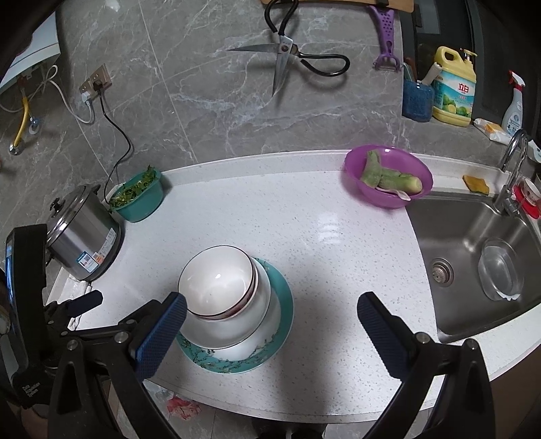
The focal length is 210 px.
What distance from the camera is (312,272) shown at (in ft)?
1.09

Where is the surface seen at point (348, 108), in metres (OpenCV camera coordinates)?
(0.172, -0.278, 0.377)

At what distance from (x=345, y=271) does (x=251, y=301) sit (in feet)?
0.57

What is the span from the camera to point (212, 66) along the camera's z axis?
32.7cm

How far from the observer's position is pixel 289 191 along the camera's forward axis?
0.47 meters

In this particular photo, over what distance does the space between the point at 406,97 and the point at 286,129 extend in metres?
0.31

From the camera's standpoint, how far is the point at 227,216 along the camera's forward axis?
1.499ft

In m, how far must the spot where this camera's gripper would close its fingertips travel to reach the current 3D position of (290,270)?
0.22

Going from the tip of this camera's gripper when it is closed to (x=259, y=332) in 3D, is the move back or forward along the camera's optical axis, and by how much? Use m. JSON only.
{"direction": "forward", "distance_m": 0.113}

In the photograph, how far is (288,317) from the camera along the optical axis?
0.25m

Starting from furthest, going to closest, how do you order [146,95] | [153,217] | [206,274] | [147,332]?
1. [153,217]
2. [146,95]
3. [206,274]
4. [147,332]

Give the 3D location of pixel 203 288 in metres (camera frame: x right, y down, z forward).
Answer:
(-0.096, 0.080, 0.277)

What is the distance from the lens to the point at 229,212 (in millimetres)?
465

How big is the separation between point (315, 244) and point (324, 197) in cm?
13.0

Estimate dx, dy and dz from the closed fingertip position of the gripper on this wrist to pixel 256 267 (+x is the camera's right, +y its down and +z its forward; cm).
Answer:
(-1.9, 0.7, 12.9)

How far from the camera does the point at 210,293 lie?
0.932ft

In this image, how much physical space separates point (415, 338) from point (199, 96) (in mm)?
538

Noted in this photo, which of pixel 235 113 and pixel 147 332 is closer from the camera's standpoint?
pixel 147 332

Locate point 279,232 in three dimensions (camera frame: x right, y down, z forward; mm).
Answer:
(17, -2, 401)

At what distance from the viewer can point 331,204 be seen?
1.398ft

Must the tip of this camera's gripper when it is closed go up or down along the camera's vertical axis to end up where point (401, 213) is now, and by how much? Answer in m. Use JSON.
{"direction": "up", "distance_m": 0.079}

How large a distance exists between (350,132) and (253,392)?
0.54m

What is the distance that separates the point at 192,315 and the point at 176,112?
1.544ft

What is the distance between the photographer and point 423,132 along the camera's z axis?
370mm

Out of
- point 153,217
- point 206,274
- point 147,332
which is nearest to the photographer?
point 147,332

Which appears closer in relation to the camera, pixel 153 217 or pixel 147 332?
pixel 147 332
